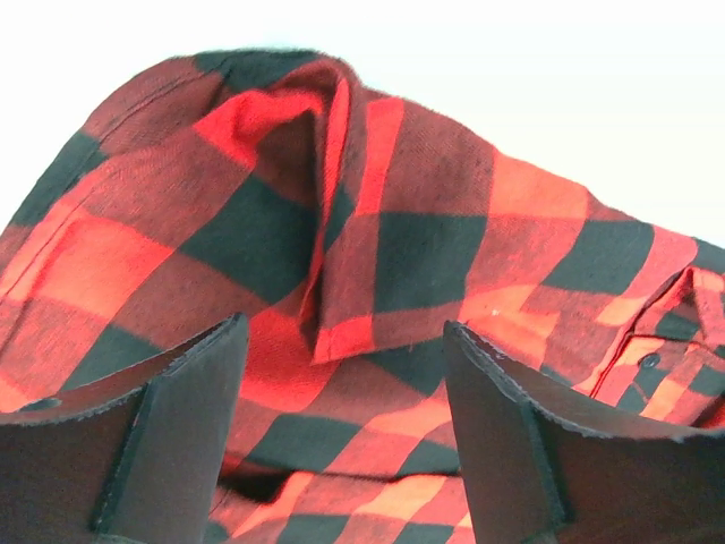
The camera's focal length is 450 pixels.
The nearer to the camera, of the surface at (178, 222) and the surface at (696, 376), is the surface at (178, 222).
Out of the surface at (511, 171) and the surface at (245, 508), the one further from the camera is the surface at (245, 508).
From where the picture was taken, the surface at (48, 311) is about 14.2 centimetres away.
The surface at (253, 516) appears at a camera distance of 21.2 centimetres.
A straight line from the surface at (696, 376) to the surface at (245, 508) would be 26.4 centimetres long.
